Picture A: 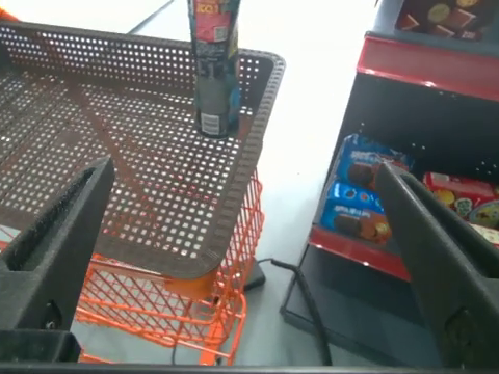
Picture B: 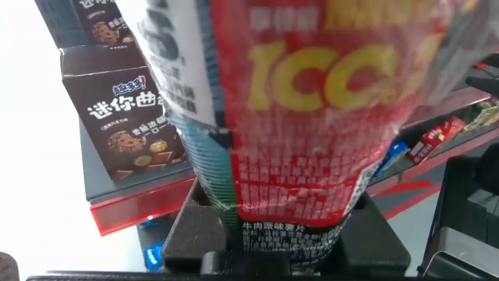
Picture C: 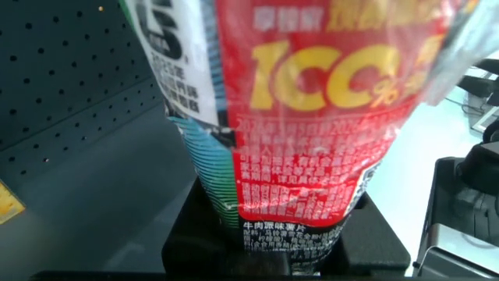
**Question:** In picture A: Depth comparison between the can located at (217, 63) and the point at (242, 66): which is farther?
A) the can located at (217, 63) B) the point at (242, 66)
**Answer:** B) the point at (242, 66)

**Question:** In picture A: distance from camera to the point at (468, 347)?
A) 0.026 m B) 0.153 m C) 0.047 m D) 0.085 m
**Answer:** D) 0.085 m

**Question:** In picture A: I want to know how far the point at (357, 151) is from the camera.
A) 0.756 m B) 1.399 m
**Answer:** A) 0.756 m

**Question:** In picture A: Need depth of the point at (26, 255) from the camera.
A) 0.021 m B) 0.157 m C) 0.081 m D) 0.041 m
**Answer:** C) 0.081 m

